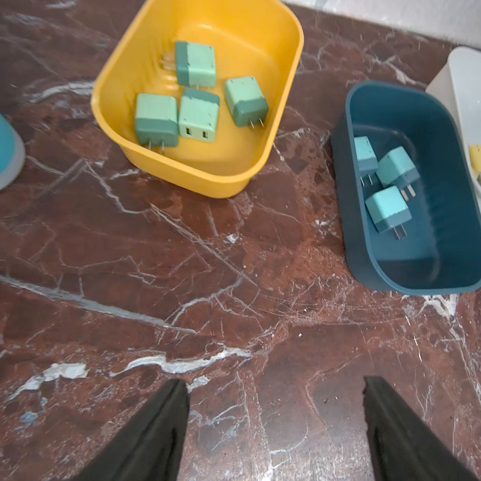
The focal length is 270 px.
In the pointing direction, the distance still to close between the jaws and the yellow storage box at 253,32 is 14.7 in.
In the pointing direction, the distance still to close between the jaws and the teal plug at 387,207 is 9.9 in.
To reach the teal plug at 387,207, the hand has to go right.
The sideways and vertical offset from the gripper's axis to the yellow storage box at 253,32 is 1.1 in left and 6.1 in up.
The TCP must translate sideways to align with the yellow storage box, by 1.1 in left.
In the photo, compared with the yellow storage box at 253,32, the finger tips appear lower.
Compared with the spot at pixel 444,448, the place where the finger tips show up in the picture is higher.
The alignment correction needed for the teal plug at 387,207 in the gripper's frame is 5.5 in right and 1.2 in down.
